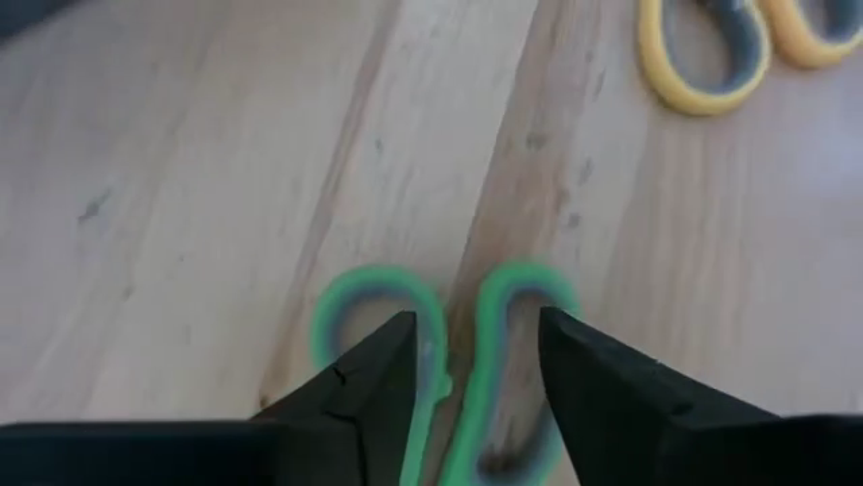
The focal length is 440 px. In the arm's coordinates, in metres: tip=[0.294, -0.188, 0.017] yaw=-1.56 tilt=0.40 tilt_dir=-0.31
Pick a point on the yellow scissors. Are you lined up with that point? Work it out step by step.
Yellow scissors: at (813, 49)
Where the gripper would land: (457, 314)
Offset right in the image ~ 0.117 m
Offset up in the image ~ 0.085 m
Image right, in the arm's axes = (cos(yaw), sin(yaw)) = (cos(-1.56), sin(-1.56)) = (0.011, -1.000)
Image up, in the arm's axes = (-sin(yaw), cos(yaw)) = (1.000, 0.011)
Move = offset right * image right + offset up * image up = 0.117 * (0.011, -1.000) + 0.085 * (1.000, 0.011) = (0.086, -0.116) m
Goal = tip + move = (0.294, -0.188) + (0.086, -0.116) = (0.380, -0.304) m
Distance to move = sqrt(0.086**2 + (-0.116)**2) = 0.144 m
Lined up (within 0.02 m)? 0.144 >= 0.02, so no
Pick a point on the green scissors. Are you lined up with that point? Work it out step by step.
Green scissors: at (375, 281)
Where the gripper would land: (457, 314)
Offset right in the image ~ -0.025 m
Offset up in the image ~ 0.010 m
Image right, in the arm's axes = (cos(yaw), sin(yaw)) = (cos(-1.56), sin(-1.56)) = (0.011, -1.000)
Image up, in the arm's axes = (-sin(yaw), cos(yaw)) = (1.000, 0.011)
Move = offset right * image right + offset up * image up = -0.025 * (0.011, -1.000) + 0.010 * (1.000, 0.011) = (0.010, 0.025) m
Goal = tip + move = (0.294, -0.188) + (0.010, 0.025) = (0.304, -0.163) m
Distance to move = sqrt(0.010**2 + 0.025**2) = 0.027 m
Lined up (within 0.02 m)? 0.027 >= 0.02, so no
